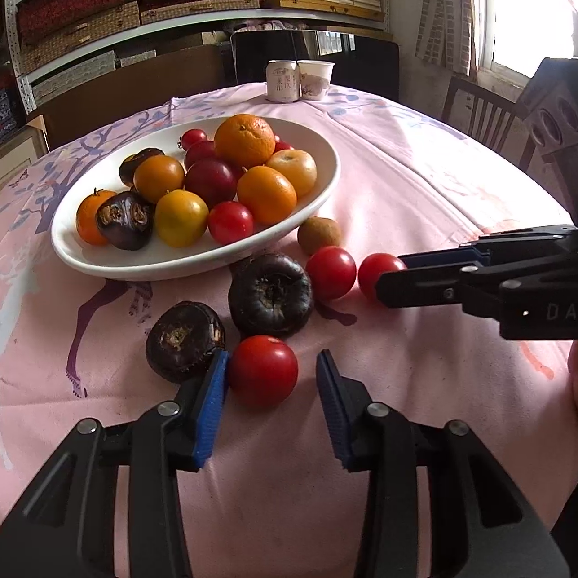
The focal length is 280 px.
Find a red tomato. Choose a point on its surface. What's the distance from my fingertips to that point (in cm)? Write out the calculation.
Where the fingertips would meet: at (271, 362), depth ~ 13.1 cm
Red tomato: at (262, 370), depth ~ 10.7 cm
Forward = object depth - fingertip depth = 10.7 - 13.1 = -2.4 cm
Right of the fingertips ~ -0.3 cm
Down from the fingertips ~ -0.3 cm
Total distance = sqrt(forward**2 + right**2 + down**2) = sqrt((-2.4)**2 + (-0.3)**2 + (-0.3)**2) = 2.4 cm
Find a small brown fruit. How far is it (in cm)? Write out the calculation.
Pixel: (318, 235)
Opposite edges: (297, 241), (339, 226)
Span in pixels = sqrt((339 - 297)**2 + (241 - 226)**2) = 45 px
Actual span ~ 2.9 cm
Depth = focal length * actual span / span in pixels = 280 * 2.9 / 45 = 18.0 cm
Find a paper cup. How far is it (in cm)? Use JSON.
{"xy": [316, 79], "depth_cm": 41.7}
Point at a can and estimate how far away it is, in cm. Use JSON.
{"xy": [283, 82], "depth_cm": 41.5}
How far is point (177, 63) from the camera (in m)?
0.817
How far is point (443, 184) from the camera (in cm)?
23.9
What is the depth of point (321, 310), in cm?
15.3
